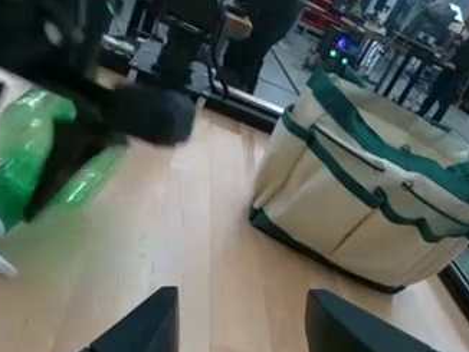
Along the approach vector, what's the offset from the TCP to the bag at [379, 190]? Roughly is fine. The fingertips would come level with the bag at [379, 190] after a forward move of 11 inches.
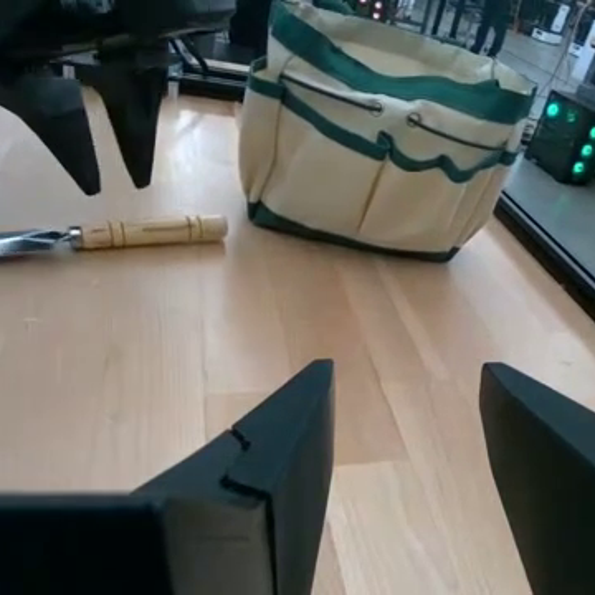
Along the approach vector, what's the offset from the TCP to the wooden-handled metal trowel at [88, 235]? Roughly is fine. The fingertips would come level with the wooden-handled metal trowel at [88, 235] after a forward move of 9 inches.
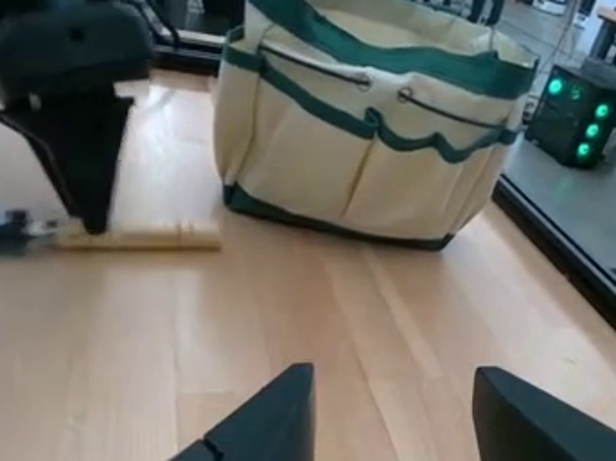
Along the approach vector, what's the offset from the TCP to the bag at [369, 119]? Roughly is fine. The fingertips would come level with the bag at [369, 119] after a forward move of 10 inches.
